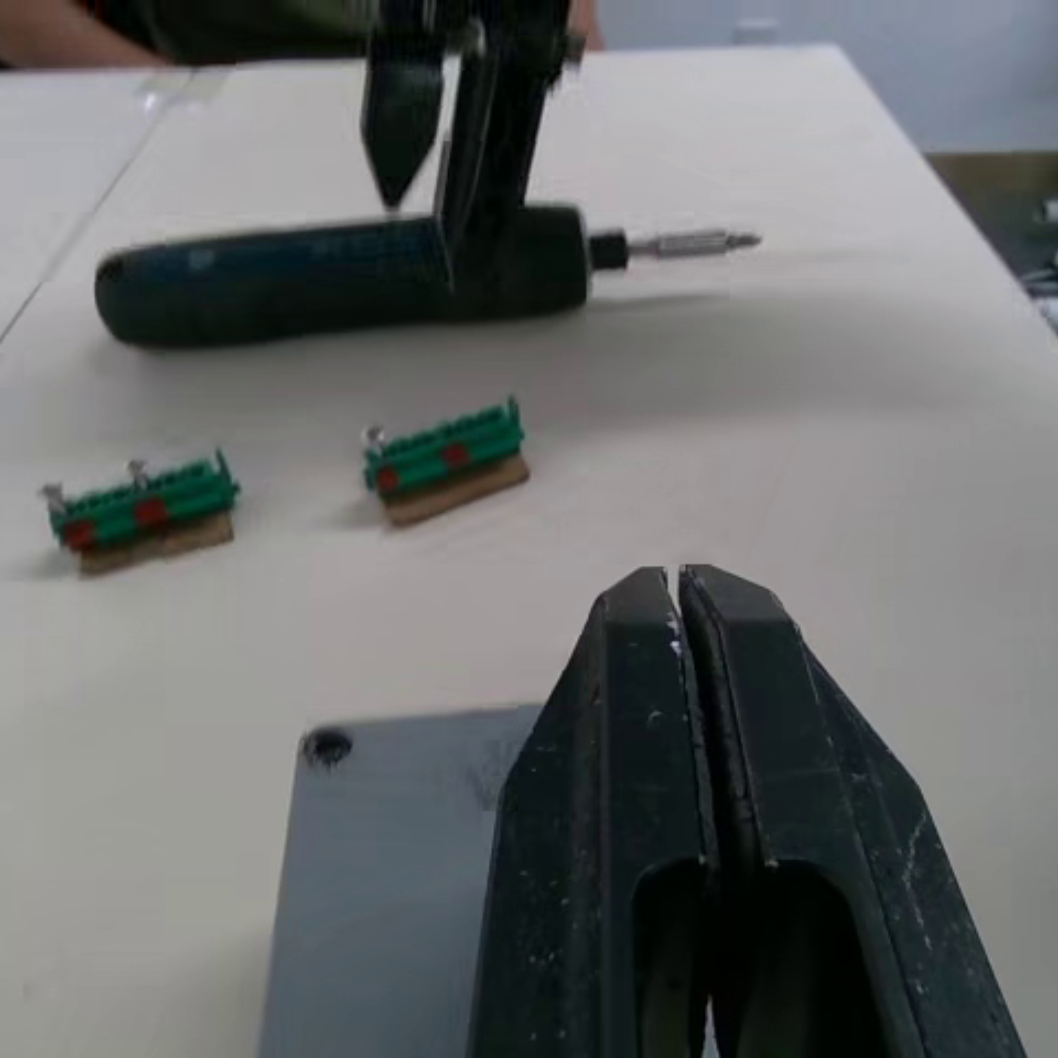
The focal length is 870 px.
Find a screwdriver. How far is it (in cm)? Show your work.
Position in the image: (351, 276)
Edges: (98, 302), (758, 239)
Apparent size = √((758 − 98)² + (302 − 239)²) = 663 px
True size ≈ 24.8 cm
Distance = focal length × true size / apparent size = 870 × 24.8 / 663 = 32.5 cm
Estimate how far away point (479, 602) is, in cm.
23.4
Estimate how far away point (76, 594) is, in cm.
23.8
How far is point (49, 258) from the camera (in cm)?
37.9
